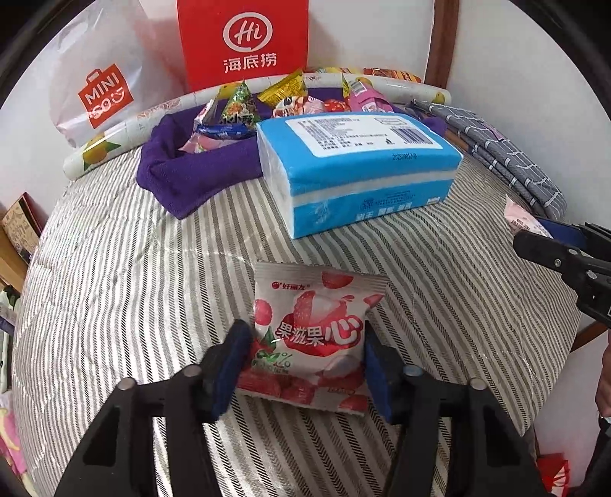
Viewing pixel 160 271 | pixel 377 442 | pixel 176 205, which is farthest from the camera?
pixel 176 205

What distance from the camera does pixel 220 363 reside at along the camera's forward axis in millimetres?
77

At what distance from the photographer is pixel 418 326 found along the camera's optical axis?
126 mm

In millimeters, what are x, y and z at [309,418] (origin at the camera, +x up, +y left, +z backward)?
(-75, -4, -98)

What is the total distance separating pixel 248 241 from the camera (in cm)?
16.2

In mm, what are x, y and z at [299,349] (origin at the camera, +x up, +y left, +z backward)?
(-37, 1, -100)

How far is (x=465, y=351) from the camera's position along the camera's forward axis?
4.48 inches

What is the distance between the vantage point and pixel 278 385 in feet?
0.321

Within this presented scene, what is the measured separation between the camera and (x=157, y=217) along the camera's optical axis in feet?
0.597

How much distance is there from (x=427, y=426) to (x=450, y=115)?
1.423 feet

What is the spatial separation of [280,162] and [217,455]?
0.163 meters

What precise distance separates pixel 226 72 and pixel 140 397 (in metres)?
0.458

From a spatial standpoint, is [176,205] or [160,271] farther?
[176,205]

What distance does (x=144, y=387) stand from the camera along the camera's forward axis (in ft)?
0.210

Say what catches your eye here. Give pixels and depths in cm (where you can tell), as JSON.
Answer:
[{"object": "blue tissue pack", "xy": [359, 168], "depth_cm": 13.1}, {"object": "striped bed cover", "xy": [115, 268], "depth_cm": 15.0}, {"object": "purple cloth", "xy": [199, 172], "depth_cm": 17.2}, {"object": "red paper bag", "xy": [244, 42]}, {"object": "white Miniso bag", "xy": [99, 92]}]

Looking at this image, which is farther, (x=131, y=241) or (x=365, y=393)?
(x=131, y=241)

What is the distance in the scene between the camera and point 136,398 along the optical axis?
0.054 m

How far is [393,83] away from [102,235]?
1.831 ft
